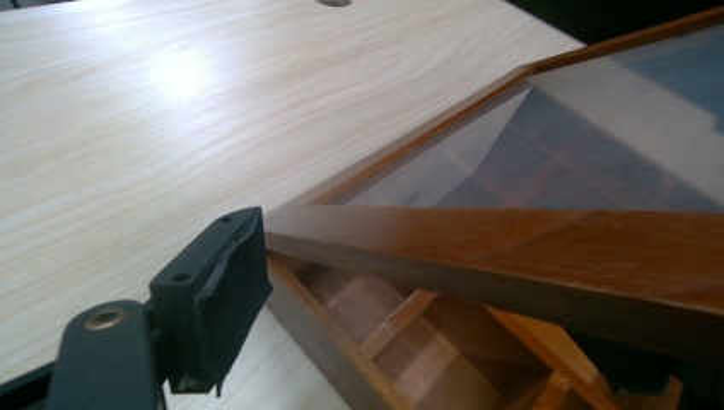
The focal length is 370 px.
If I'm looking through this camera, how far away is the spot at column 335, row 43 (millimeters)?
378 mm.

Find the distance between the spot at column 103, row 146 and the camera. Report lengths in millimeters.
247 mm.

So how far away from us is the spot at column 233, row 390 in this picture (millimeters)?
173 mm.

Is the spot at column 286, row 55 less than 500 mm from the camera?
Yes.

